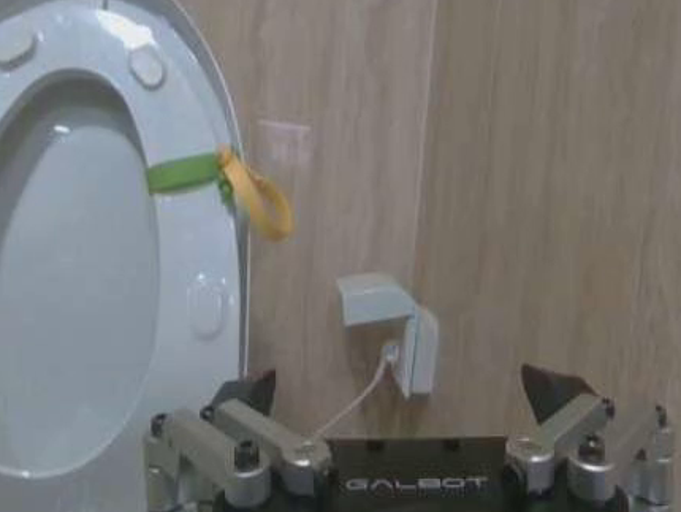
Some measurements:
(1) which one is more distant the surface at (591,129) or the surface at (357,130)
(a) the surface at (357,130) (b) the surface at (591,129)
Solution: a
(2) Work out how far the surface at (357,130) is from the surface at (591,129).
(a) 48.5 cm (b) 24.9 cm (c) 12.8 cm (d) 6.6 cm
Solution: a
(3) What's the camera's distance to the surface at (673,273)?
(a) 12.3 cm (b) 21.2 cm (c) 36.5 cm
Solution: c
